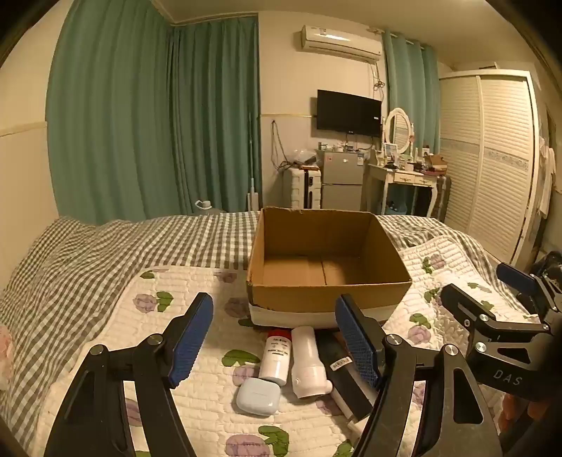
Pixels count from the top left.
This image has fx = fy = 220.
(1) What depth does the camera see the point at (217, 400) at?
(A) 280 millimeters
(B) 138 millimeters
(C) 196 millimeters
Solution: C
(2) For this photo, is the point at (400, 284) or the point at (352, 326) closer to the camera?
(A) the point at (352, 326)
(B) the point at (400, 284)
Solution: A
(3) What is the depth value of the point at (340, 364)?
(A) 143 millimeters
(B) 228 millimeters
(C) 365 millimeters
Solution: B
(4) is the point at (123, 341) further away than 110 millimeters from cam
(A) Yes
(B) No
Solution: A
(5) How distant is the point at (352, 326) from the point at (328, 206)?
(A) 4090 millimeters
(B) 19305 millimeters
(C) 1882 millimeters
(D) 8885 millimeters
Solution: C
